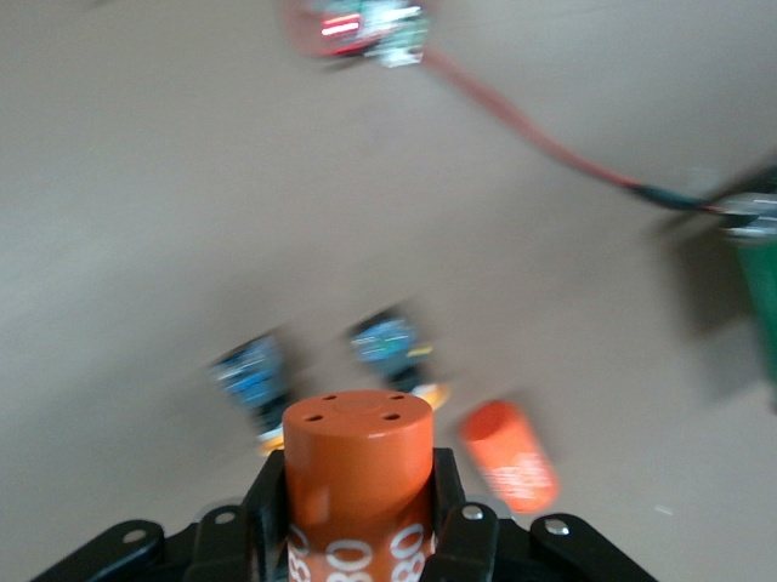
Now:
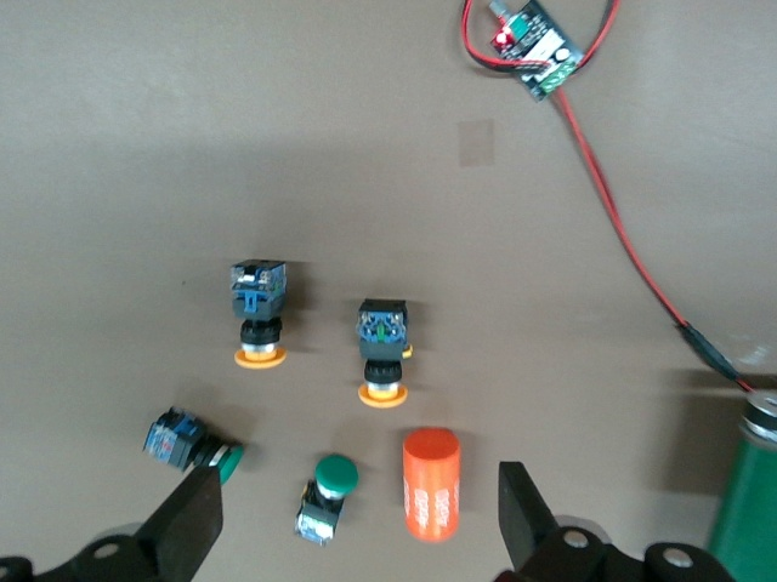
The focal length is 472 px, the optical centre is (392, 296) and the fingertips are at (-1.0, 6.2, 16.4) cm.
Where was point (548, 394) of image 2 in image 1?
[559, 314]
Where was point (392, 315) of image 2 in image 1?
[388, 323]
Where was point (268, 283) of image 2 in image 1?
[262, 360]
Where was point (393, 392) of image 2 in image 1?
[433, 393]
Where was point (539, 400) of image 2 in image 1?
[555, 323]
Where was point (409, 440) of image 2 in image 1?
[466, 430]
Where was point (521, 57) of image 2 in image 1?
[364, 35]
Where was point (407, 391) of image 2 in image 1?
[440, 385]
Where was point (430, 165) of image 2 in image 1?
[341, 173]
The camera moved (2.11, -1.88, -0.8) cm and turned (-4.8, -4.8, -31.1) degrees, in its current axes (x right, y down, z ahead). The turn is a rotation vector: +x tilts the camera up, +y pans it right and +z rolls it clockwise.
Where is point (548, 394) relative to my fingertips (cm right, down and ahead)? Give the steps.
Match in image 1: (559, 314)
Lens distortion: small
With the camera's turn undone = (559, 314) rotated by (4.8, 4.8, 31.1) degrees = (578, 373)
Parallax in x = 578 - 548 = 30 px
Pixels from centre = 578 - 392 = 186 px
Depth = (focal length * move right - pixels from centre * move ahead) / parallax = (472 * 2.11 - 186 * (-0.8)) / 30 = (995.92 - (-148.8)) / 30 = 1144.72 / 30 = 38.2 cm
Right of the camera = (x - centre x) * depth / focal length = (548 - 392) * 38.2 / 472 = 12.6 cm
Down from the camera = (y - centre y) * depth / focal length = (394 - 296) * 38.2 / 472 = 7.9 cm
From the fingertips = (right, down, depth) - fingertips = (12.6, 7.9, 38.2) - (-1.0, 6.2, 16.4) = (13.6, 1.7, 21.8) cm
Would closing now pinch that exact spot? no
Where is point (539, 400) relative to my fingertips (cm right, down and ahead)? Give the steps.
Match in image 1: (555, 323)
Lens distortion: small
With the camera's turn undone = (555, 323) rotated by (4.8, 4.8, 31.1) degrees = (569, 378)
Parallax in x = 569 - 539 = 30 px
Pixels from centre = 569 - 392 = 177 px
Depth = (focal length * move right - pixels from centre * move ahead) / parallax = (472 * 2.11 - 177 * (-0.8)) / 30 = (995.92 - (-141.6)) / 30 = 1137.52 / 30 = 37.9 cm
Right of the camera = (x - centre x) * depth / focal length = (539 - 392) * 37.9 / 472 = 11.8 cm
Down from the camera = (y - centre y) * depth / focal length = (400 - 296) * 37.9 / 472 = 8.4 cm
From the fingertips = (right, down, depth) - fingertips = (11.8, 8.4, 37.9) - (-1.0, 6.2, 16.4) = (12.8, 2.2, 21.5) cm
Would closing now pinch that exact spot? no
